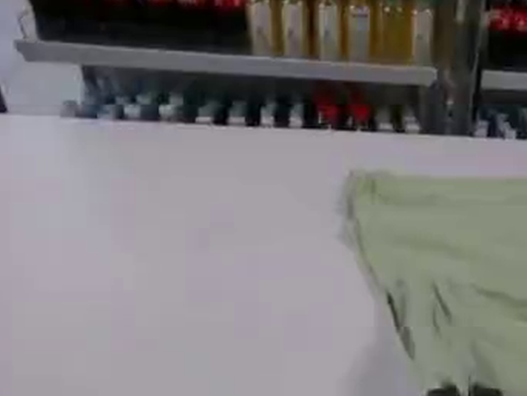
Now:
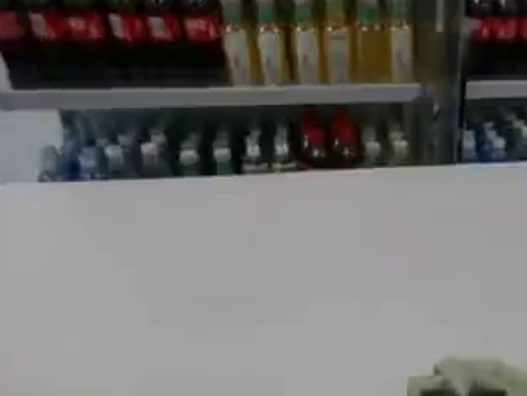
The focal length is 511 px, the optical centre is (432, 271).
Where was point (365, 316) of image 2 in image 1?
[357, 257]
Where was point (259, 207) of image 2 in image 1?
[267, 157]
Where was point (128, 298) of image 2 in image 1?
[135, 222]
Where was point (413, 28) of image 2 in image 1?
[435, 13]
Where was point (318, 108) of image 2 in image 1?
[335, 88]
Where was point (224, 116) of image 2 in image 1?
[242, 88]
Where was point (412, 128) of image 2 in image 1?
[425, 116]
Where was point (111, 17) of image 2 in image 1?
out of view
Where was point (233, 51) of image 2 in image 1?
[256, 21]
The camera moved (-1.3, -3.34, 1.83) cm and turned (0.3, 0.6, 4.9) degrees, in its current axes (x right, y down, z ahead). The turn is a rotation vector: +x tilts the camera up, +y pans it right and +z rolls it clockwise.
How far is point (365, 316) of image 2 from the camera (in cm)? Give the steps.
Match in image 1: (357, 257)
Lens distortion: small
With the camera's turn undone = (357, 257) rotated by (-0.3, -0.6, -4.9) degrees = (351, 266)
Parallax in y = 266 - 316 = -50 px
Pixels from centre = 266 - 271 = -5 px
Depth = (focal length * move down - pixels from centre * move ahead) / parallax = (511 * (-3.34) - (-5) * 1.83) / (-50) = (-1706.74 - (-9.15)) / (-50) = -1697.59 / (-50) = 34.0 cm
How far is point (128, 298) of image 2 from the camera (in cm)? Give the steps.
Match in image 1: (135, 222)
Lens distortion: small
With the camera's turn undone = (135, 222) rotated by (-0.3, -0.6, -4.9) degrees = (125, 250)
Parallax in y = 250 - 298 = -48 px
Pixels from centre = 250 - 271 = -21 px
Depth = (focal length * move down - pixels from centre * move ahead) / parallax = (511 * (-3.34) - (-21) * 1.83) / (-48) = (-1706.74 - (-38.43)) / (-48) = -1668.31 / (-48) = 34.8 cm
